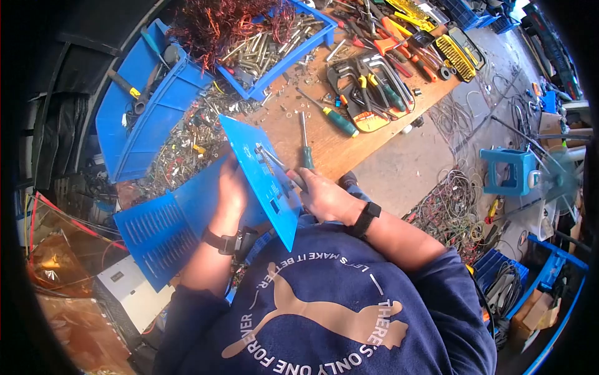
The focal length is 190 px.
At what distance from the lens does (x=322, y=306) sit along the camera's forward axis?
7.53 inches

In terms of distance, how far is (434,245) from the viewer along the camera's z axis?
0.23 metres

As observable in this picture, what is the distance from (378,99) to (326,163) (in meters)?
0.23

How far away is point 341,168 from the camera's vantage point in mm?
504

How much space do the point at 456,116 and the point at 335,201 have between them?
138.4 centimetres

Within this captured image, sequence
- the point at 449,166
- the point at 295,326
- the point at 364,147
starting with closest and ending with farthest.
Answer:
the point at 295,326 < the point at 364,147 < the point at 449,166

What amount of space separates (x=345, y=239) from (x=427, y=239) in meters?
0.14

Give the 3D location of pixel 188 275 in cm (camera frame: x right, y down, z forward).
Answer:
(-20.7, 15.5, 26.2)

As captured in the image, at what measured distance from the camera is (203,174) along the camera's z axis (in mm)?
518

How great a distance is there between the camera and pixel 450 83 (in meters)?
0.42

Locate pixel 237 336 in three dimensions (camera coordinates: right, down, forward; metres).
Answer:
(-0.075, 0.162, 0.150)

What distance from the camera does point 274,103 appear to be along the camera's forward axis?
488 millimetres

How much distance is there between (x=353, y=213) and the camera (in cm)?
29.8

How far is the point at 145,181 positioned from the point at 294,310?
2.338ft

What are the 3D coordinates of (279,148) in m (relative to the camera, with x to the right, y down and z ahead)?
(-0.075, -0.103, 0.506)

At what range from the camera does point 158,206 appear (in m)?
0.44

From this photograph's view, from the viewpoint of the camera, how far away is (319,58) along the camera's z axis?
455mm

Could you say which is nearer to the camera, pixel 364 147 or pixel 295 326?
pixel 295 326

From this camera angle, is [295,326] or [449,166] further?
[449,166]

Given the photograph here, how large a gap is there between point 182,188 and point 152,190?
0.578 ft

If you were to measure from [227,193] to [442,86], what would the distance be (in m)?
0.66

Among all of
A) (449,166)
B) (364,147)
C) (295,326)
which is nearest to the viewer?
(295,326)
